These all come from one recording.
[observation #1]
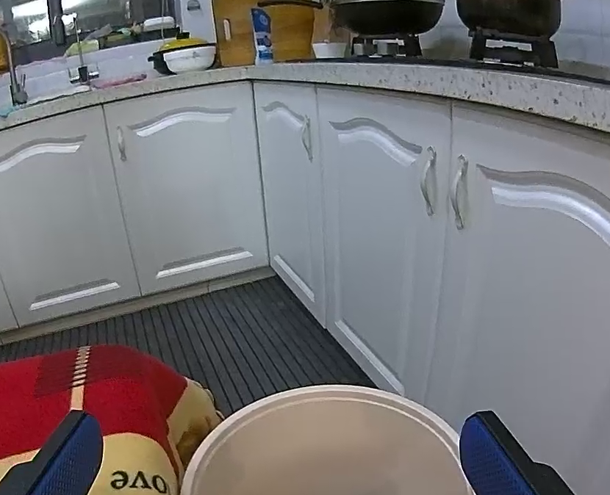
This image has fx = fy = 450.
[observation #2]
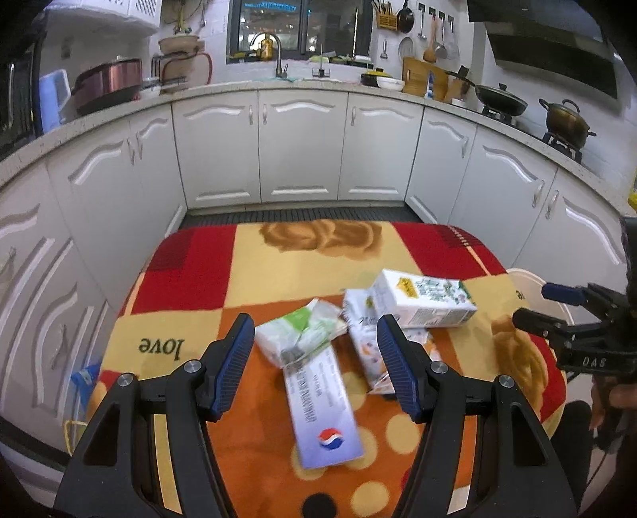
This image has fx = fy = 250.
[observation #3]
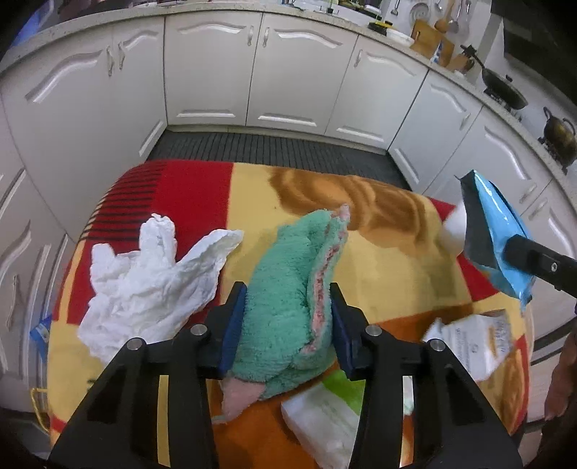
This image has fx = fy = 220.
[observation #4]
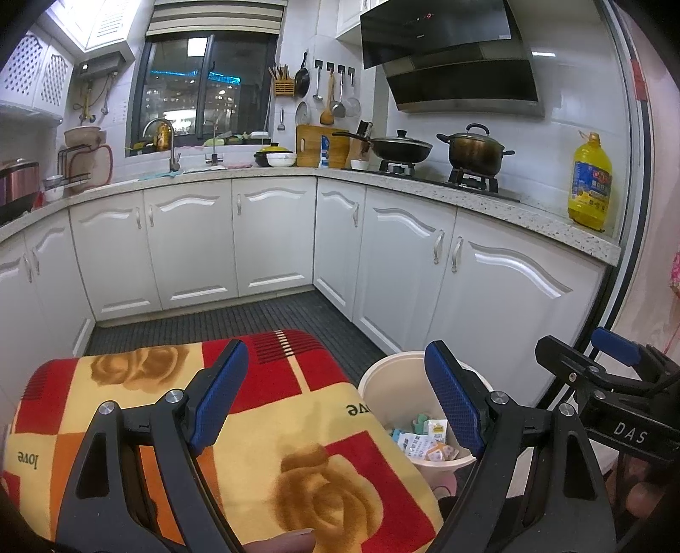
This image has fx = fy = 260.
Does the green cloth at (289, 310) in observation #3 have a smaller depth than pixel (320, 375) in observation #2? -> Yes.
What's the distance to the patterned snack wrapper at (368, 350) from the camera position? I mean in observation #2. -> 197 millimeters.
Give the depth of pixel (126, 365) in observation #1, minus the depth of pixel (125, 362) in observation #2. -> 231 millimeters.
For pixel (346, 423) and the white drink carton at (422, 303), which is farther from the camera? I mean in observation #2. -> The white drink carton at (422, 303).
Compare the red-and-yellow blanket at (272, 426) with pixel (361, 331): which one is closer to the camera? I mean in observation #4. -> The red-and-yellow blanket at (272, 426).
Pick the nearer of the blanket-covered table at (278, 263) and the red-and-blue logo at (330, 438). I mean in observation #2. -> The red-and-blue logo.
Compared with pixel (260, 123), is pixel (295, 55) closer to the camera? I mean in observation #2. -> No.
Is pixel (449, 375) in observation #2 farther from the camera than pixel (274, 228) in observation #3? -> No.
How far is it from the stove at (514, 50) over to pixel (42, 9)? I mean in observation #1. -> 1830 millimeters.
